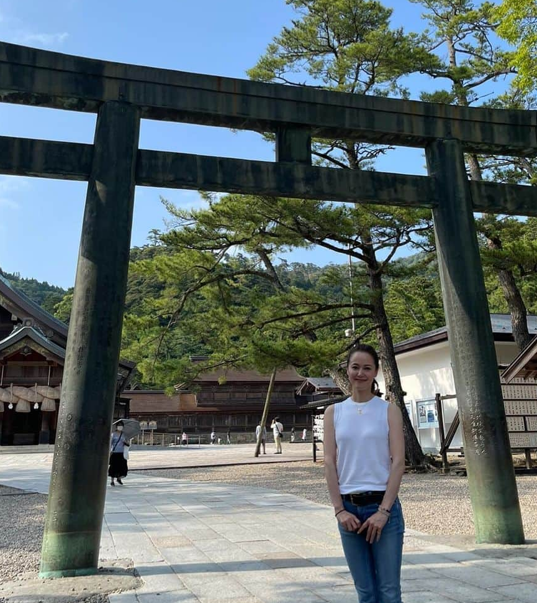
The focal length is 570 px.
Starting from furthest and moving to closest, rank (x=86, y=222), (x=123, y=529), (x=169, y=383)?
(x=169, y=383)
(x=123, y=529)
(x=86, y=222)

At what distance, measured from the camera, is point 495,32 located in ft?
38.0

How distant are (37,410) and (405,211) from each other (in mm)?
21074

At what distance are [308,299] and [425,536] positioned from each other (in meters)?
8.10

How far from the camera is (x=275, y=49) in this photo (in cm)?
1488

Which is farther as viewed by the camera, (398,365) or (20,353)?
(20,353)

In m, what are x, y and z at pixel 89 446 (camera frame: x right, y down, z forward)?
(-1.46, 1.18, 4.71)

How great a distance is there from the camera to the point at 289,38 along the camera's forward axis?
14668mm

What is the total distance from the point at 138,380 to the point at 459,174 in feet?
128

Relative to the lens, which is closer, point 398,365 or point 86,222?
point 86,222

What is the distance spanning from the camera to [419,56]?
13317 mm

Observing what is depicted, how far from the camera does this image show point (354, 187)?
6.09m

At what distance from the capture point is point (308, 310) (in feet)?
46.1

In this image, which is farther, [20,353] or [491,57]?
[20,353]

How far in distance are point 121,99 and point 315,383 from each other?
23.9m

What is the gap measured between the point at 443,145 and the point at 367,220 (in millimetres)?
5957

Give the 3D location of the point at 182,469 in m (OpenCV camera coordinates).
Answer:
(-2.47, 4.82, 16.50)

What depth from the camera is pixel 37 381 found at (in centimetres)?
2553

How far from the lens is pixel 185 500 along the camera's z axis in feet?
31.9

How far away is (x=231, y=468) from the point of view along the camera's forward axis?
55.6ft

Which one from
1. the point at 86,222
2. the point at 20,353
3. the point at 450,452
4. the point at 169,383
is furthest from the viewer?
the point at 20,353

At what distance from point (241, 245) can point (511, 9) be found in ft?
24.0

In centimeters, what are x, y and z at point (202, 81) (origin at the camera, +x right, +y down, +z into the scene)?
(-66, -220, 574)
